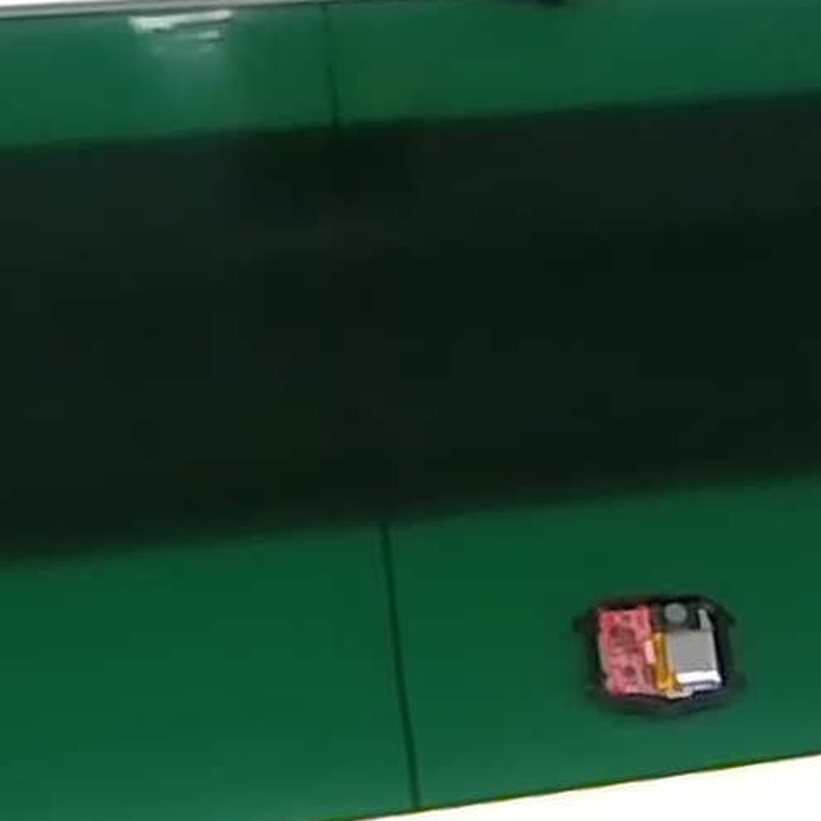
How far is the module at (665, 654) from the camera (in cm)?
40.0
